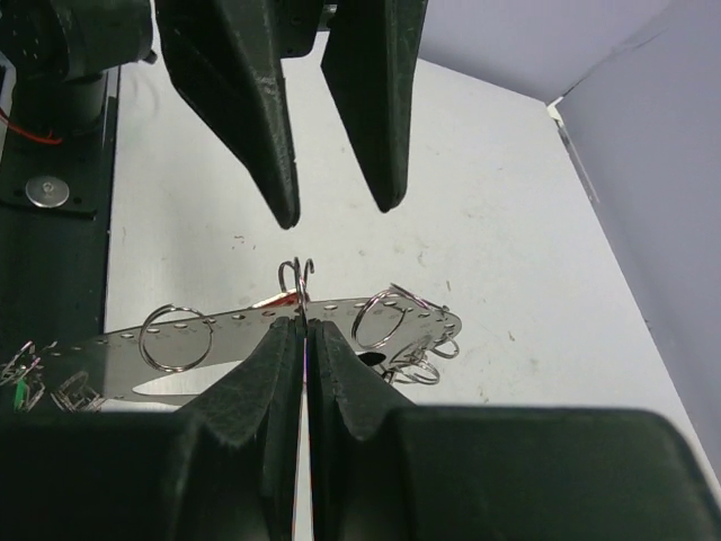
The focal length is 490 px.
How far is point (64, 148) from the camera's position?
14.72 inches

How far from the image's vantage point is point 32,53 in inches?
11.67

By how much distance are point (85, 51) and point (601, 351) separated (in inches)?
24.89

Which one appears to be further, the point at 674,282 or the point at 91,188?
the point at 674,282

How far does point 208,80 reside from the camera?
0.538 feet

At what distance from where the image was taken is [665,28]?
776 millimetres

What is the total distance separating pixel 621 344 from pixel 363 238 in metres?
0.39

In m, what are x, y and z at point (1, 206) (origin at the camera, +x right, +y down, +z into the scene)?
(-0.263, -0.047, 0.332)

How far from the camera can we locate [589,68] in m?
0.86

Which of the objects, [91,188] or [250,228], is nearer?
[91,188]

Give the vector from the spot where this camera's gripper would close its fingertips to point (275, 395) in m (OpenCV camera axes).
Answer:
(0.002, 0.005, -0.060)

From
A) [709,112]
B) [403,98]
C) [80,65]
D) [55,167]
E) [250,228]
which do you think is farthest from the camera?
[709,112]

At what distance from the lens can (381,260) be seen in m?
0.51

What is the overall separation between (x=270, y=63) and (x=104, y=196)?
307 millimetres

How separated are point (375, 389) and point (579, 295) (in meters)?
0.64

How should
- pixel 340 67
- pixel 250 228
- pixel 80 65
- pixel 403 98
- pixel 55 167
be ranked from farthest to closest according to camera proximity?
pixel 250 228 > pixel 55 167 > pixel 80 65 > pixel 340 67 > pixel 403 98

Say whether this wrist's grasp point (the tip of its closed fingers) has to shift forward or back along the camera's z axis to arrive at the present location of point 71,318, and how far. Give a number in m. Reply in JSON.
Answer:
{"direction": "forward", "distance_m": 0.175}

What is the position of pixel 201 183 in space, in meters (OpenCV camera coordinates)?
(-0.147, -0.080, 0.438)

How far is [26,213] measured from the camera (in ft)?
1.11

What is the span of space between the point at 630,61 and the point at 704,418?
1.794 ft

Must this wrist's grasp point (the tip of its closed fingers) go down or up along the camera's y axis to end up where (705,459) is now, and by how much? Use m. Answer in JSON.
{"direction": "down", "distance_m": 0.221}

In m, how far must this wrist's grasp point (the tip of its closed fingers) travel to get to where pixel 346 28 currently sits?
0.11

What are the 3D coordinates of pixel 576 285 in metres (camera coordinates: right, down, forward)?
(0.284, 0.020, 0.677)

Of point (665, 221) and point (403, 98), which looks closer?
point (403, 98)

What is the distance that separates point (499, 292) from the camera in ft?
1.93

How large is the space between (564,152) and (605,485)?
2.970 ft

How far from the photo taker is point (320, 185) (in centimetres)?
51.7
